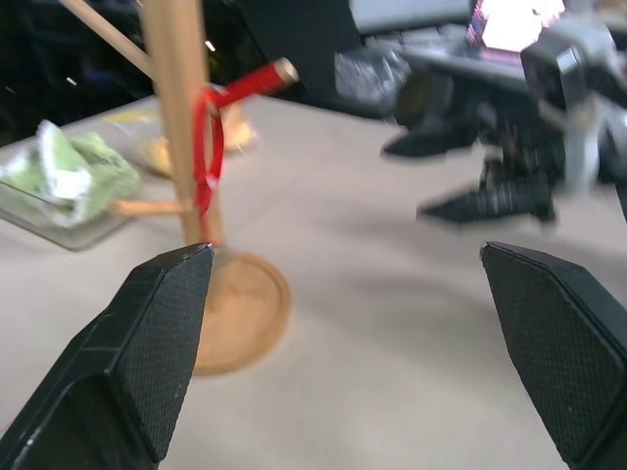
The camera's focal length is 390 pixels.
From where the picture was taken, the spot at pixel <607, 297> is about 6.7cm away.
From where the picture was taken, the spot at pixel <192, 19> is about 20.9cm away.
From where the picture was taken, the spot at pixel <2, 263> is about 36.6cm away.
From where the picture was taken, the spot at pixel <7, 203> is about 40.8cm away.
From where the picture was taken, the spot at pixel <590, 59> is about 20.5cm away.
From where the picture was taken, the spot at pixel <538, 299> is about 7.7cm away.
